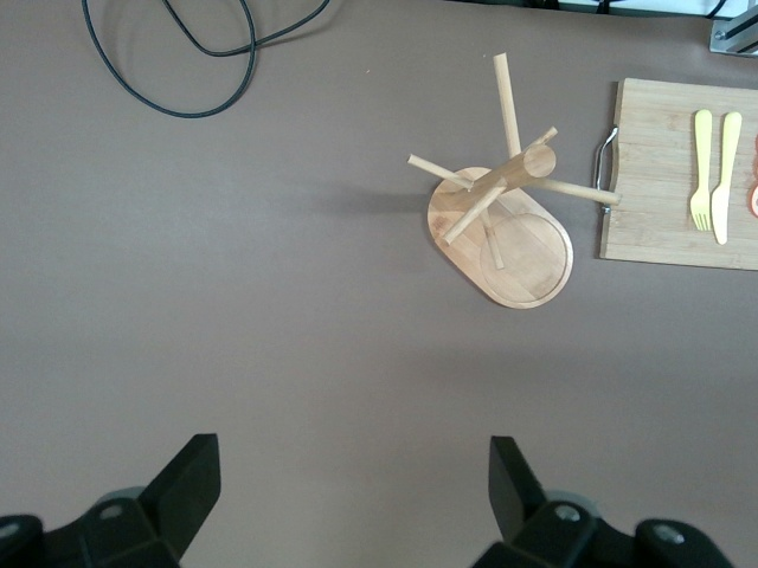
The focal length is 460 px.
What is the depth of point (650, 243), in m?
0.620
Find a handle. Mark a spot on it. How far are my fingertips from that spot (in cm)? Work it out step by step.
Where the fingertips would meet: pixel (354, 462), depth: about 16.4 cm
Handle: pixel (732, 121), depth: about 60.6 cm
Forward = object depth - fingertip depth = 60.6 - 16.4 = 44.2 cm
Right of the fingertips: about 47.6 cm
Down from the fingertips: about -28.6 cm
Straight-line distance = sqrt(forward^2 + right^2 + down^2) = sqrt(44.2^2 + 47.6^2 + (-28.6)^2) = 71.0 cm
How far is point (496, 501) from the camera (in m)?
0.140
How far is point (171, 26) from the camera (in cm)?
58.4
